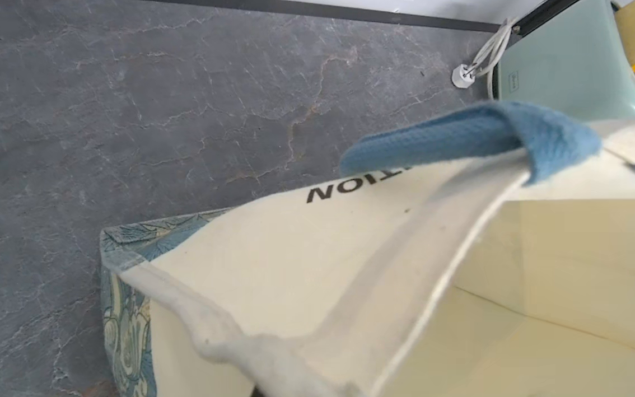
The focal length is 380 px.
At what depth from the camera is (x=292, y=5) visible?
44.8cm

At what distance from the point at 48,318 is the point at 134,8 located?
9.81 inches

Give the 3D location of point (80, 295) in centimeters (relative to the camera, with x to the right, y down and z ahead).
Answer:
(-15.8, 6.0, 23.8)

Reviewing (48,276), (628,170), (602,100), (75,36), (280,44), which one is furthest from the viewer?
(602,100)

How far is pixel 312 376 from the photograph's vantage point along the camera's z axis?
7.3 cm

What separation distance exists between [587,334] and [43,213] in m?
0.397

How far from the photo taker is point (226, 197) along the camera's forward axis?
0.318 m

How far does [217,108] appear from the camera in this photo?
1.107 feet

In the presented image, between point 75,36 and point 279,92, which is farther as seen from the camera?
point 279,92

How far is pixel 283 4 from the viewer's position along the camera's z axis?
1.455ft

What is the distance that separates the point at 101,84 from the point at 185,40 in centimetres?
9.2

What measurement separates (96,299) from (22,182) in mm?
89

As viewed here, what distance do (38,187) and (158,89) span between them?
119 millimetres

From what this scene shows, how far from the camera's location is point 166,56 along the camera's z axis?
1.055 feet

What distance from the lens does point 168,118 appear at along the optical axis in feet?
1.007

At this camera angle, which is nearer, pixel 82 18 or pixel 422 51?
pixel 82 18

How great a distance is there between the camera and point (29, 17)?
0.265 metres

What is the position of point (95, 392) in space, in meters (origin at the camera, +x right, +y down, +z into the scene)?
(-0.140, 0.114, 0.230)

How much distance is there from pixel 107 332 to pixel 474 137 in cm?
24.2

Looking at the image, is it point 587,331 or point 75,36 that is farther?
point 587,331

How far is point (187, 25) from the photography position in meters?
0.343

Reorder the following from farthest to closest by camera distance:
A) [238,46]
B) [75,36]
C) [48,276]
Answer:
[238,46] > [75,36] > [48,276]

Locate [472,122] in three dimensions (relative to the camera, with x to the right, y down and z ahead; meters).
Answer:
(0.038, -0.018, 0.097)
